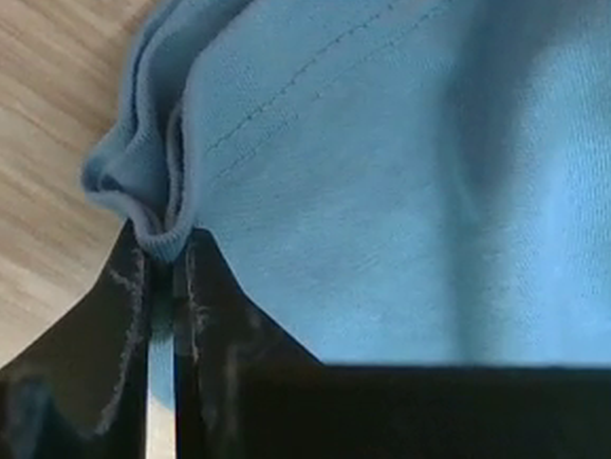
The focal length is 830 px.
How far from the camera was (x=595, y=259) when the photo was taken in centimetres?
17.8

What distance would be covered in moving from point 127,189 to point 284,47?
0.123 feet

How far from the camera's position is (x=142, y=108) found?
0.14 metres

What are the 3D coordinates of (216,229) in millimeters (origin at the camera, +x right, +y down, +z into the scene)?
(-17, 0, 157)

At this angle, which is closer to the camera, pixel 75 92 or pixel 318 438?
pixel 318 438

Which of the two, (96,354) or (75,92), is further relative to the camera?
(75,92)

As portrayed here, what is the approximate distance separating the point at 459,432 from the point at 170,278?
108mm

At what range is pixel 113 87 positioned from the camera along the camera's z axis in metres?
0.14

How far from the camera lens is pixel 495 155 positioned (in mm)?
163

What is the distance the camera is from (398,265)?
0.17 metres

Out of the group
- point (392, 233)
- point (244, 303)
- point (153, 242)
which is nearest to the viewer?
point (244, 303)

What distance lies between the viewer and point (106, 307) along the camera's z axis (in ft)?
0.34

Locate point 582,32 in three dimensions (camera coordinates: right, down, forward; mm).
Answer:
(49, -35, 153)

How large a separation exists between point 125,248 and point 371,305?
61 mm

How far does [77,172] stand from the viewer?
14.4 centimetres

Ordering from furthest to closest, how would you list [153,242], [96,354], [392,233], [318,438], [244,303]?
[392,233] → [153,242] → [244,303] → [96,354] → [318,438]

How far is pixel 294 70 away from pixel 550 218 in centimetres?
5.8

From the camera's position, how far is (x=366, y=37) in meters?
0.15

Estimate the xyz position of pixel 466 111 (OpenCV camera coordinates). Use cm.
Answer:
(3.0, -2.3, 16.2)

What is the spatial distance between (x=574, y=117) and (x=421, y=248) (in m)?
0.04

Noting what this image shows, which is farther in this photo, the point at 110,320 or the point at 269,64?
the point at 269,64

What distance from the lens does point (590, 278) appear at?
18.1 cm

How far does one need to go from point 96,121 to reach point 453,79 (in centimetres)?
6.7
